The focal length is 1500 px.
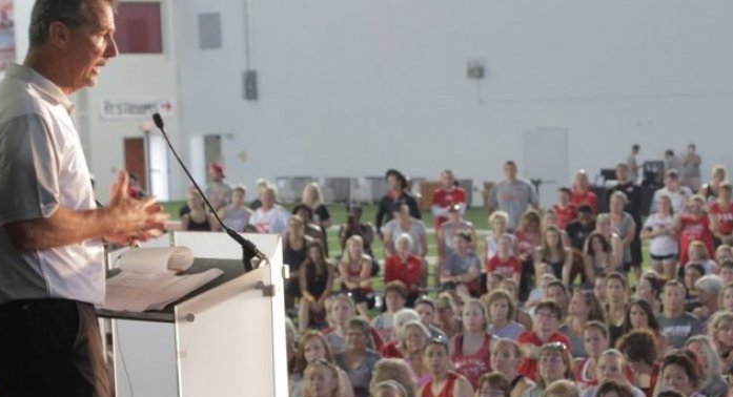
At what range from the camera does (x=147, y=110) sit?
36.9 meters

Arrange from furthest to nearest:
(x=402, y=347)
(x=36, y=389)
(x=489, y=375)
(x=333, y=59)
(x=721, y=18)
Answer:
(x=333, y=59) → (x=721, y=18) → (x=402, y=347) → (x=489, y=375) → (x=36, y=389)

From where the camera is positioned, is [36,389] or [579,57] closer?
[36,389]

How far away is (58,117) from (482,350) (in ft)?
22.3

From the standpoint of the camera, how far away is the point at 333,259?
1852 cm

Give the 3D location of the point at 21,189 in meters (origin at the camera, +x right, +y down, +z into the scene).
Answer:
(-0.62, -0.02, 2.72)

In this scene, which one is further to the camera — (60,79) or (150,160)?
(150,160)

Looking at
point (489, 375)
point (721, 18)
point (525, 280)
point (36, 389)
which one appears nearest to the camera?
point (36, 389)

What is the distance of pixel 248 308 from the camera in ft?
10.0

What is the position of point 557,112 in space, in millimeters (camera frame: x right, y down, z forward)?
(3830, -1715, 29929)

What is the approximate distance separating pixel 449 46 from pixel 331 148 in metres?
4.15

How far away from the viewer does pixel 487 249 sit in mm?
14980

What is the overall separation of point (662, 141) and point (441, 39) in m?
5.74

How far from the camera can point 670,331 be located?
32.2 ft

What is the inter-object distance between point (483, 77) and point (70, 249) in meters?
28.5

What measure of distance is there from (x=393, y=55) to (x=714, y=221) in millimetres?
17349

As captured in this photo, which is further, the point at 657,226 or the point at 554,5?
the point at 554,5

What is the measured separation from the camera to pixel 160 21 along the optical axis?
3725 centimetres

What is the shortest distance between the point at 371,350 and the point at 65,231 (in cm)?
662

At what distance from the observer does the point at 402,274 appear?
14610mm

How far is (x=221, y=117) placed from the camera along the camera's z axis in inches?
1441

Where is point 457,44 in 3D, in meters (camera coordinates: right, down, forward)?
(1.92, -3.23, 31.42)

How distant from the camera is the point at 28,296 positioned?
2771 mm
